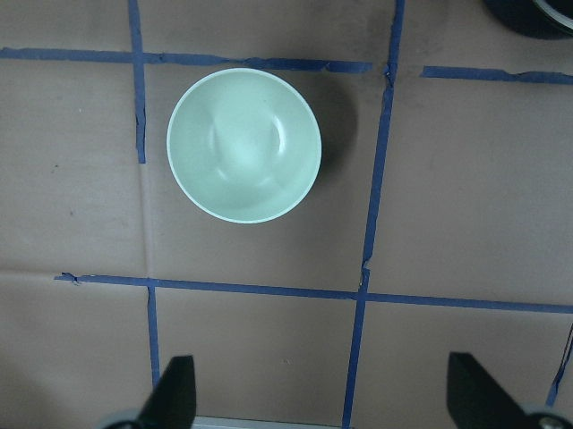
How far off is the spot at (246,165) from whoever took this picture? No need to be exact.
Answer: Roughly 16 inches from the viewpoint.
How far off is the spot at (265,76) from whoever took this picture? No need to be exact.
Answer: Roughly 13 inches from the viewpoint.
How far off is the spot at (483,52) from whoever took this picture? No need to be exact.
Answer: Roughly 15 inches from the viewpoint.
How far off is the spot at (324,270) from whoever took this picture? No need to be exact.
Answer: Roughly 18 inches from the viewpoint.
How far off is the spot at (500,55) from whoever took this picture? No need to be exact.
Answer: Roughly 15 inches from the viewpoint.
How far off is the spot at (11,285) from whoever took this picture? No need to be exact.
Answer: Roughly 19 inches from the viewpoint.
